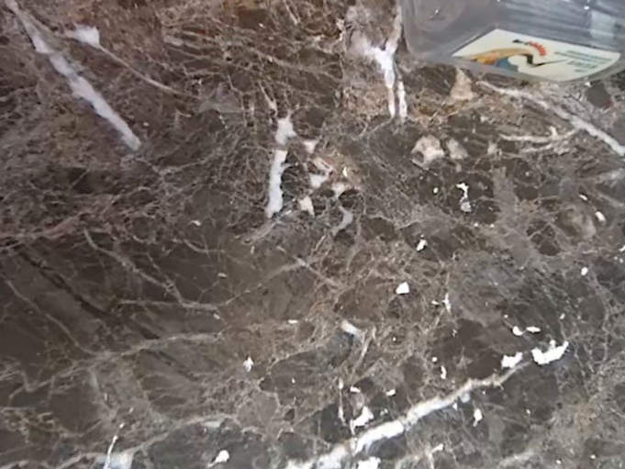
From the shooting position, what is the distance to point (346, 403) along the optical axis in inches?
9.44

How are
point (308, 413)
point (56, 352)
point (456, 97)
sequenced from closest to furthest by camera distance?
point (56, 352) < point (308, 413) < point (456, 97)

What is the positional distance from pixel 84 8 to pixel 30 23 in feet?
0.063

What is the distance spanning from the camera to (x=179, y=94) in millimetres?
234

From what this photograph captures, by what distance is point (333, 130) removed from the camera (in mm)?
256

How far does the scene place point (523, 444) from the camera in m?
0.267

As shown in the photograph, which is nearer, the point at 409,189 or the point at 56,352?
the point at 56,352

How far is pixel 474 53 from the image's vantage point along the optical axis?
25.5 centimetres

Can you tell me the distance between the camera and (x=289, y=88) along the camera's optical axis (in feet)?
0.826

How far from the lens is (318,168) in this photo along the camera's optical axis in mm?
251

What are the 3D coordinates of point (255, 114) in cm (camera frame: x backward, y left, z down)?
(-24.4, 2.2, -4.5)

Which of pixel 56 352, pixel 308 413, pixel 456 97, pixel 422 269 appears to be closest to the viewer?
pixel 56 352

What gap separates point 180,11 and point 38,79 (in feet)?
0.192

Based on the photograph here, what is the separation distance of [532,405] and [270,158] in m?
0.153

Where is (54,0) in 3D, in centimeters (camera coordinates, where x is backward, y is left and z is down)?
(-22.2, 9.2, -7.8)

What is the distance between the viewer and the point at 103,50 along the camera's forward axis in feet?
0.742

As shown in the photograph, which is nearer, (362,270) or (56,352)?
(56,352)

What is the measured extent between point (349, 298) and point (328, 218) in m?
0.031

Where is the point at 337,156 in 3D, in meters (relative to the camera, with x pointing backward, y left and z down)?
(-0.255, -0.010, -0.030)

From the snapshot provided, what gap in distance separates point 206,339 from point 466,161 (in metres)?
0.138

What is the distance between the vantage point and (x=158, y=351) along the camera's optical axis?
21.7 centimetres

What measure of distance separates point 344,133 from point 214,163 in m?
0.057

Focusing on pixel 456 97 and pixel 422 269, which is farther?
pixel 456 97
